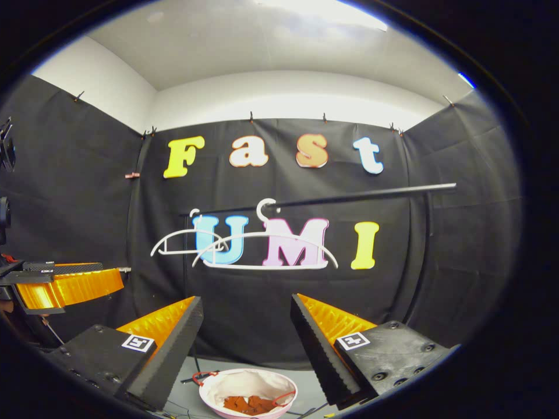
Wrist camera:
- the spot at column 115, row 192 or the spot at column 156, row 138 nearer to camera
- Closer: the spot at column 115, row 192
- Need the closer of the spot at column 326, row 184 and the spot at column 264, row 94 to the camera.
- Looks like the spot at column 326, row 184.
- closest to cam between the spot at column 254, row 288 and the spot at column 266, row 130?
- Going with the spot at column 254, row 288.
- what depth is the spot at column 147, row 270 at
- Approximately 875 millimetres.
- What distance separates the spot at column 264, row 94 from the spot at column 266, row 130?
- Straight line: 933 millimetres.
